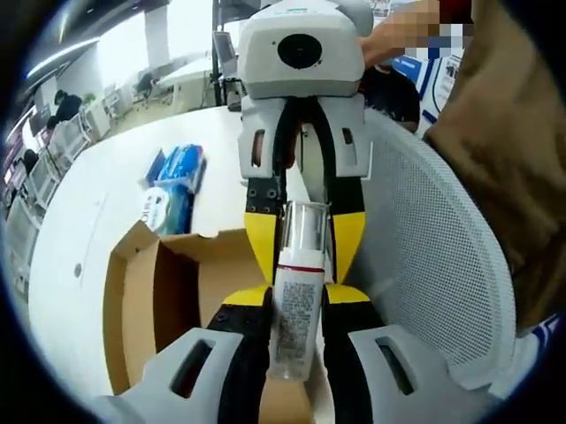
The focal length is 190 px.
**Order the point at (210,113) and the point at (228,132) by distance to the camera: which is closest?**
point at (228,132)

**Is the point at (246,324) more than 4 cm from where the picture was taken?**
yes

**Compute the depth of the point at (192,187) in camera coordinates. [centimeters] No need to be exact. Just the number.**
35

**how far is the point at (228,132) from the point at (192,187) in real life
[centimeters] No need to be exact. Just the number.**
26

